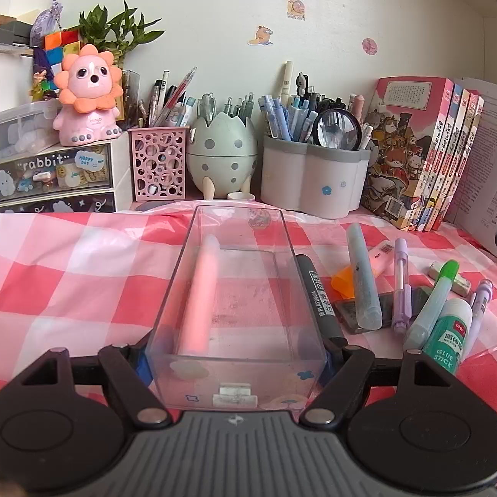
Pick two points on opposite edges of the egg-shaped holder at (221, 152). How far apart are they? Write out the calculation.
Actual size ≈ 8.6 cm
Edge pixels: (186, 155), (257, 155)
Size in pixels = 257 - 186 = 71 px
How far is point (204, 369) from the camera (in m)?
0.104
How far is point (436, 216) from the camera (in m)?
0.330
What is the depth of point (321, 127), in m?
0.295
